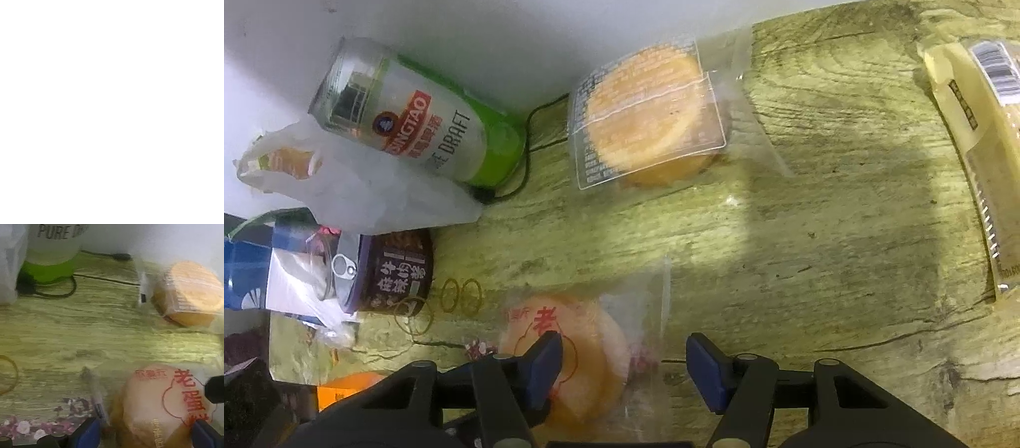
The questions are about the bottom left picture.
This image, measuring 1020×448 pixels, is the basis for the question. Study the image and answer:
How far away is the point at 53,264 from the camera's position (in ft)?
0.659

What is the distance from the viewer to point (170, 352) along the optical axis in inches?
9.07

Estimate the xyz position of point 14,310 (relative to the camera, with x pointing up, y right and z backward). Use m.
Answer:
(0.023, -0.083, -0.205)

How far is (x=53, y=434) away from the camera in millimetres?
162

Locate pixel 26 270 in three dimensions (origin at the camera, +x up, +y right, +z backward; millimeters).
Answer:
(56, -73, -203)

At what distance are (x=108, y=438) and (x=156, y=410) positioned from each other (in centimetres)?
5.3

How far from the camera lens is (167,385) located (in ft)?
0.485

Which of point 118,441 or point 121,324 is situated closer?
point 118,441

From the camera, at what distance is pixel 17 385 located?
0.173m

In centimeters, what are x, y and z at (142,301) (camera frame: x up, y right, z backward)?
(3.2, 2.8, -23.6)

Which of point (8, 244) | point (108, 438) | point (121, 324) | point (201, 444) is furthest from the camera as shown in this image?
point (121, 324)

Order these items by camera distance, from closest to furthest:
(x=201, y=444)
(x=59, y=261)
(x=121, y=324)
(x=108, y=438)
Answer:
(x=201, y=444)
(x=108, y=438)
(x=59, y=261)
(x=121, y=324)

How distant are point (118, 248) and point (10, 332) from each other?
15.0 centimetres

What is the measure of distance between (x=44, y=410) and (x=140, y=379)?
2.83 inches

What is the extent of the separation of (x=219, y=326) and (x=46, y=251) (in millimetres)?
202

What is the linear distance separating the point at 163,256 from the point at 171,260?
0.040 feet

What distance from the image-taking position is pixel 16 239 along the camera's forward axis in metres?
0.150

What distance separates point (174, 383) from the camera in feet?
0.492

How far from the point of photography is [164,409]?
0.452ft

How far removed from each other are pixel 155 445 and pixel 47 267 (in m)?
0.158

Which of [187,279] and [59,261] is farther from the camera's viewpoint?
[187,279]

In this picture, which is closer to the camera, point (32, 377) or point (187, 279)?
point (32, 377)

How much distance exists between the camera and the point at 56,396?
0.177 m
